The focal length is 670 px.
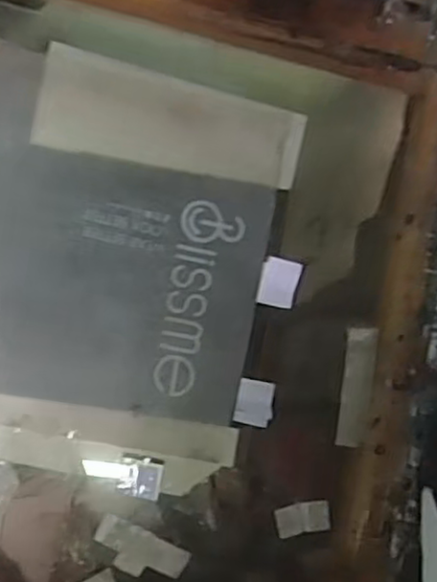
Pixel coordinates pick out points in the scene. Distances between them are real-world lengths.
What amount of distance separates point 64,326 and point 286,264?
0.618 ft

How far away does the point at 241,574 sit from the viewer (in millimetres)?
535

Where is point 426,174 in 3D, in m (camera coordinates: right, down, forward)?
(0.176, -0.094, 0.650)

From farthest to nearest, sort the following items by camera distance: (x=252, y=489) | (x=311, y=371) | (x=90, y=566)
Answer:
(x=311, y=371) → (x=252, y=489) → (x=90, y=566)

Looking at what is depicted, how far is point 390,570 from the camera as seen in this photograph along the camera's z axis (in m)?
0.566

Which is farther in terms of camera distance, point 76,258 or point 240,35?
point 240,35

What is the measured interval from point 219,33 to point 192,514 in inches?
15.81

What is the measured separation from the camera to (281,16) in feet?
2.060

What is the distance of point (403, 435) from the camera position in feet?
1.930

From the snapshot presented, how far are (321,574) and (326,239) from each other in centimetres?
39.1

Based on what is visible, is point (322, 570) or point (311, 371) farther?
point (311, 371)

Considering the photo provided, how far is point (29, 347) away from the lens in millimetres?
519

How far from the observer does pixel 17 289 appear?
0.521 m

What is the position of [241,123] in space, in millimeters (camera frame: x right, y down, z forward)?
(16, -132, 604)

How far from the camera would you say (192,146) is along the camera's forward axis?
598mm

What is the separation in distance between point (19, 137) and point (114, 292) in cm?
13.9

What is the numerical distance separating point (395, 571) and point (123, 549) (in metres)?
0.235

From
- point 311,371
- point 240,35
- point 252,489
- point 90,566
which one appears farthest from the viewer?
point 311,371

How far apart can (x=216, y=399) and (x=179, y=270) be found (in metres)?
0.109

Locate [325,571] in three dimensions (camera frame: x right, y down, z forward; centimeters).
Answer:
(9.1, 23.6, 55.2)

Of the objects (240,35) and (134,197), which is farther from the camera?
(240,35)

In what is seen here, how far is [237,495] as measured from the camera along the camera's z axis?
1.782 ft

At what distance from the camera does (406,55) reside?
0.650m
